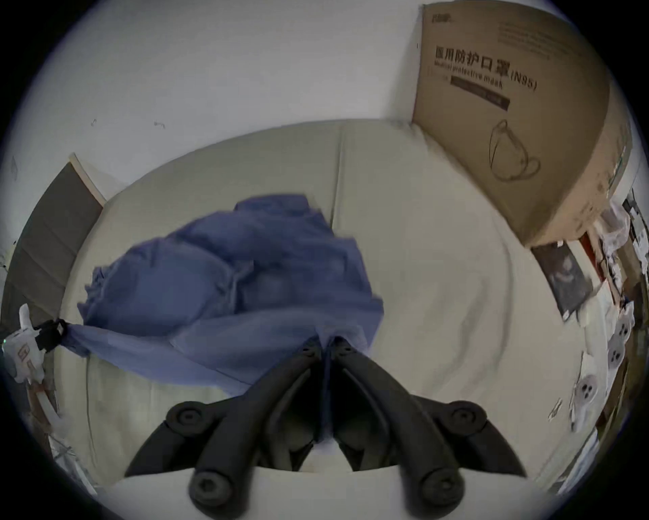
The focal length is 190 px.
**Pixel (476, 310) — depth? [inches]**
Roughly 7.2 inches

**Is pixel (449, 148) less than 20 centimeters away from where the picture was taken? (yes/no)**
No

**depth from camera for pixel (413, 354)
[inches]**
Roughly 6.6 inches

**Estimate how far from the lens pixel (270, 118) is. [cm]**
Roughly 51.7 centimeters

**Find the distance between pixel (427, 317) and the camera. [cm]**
Roughly 18.7 centimeters

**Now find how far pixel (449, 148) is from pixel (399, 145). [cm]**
Roughly 16.1 centimeters

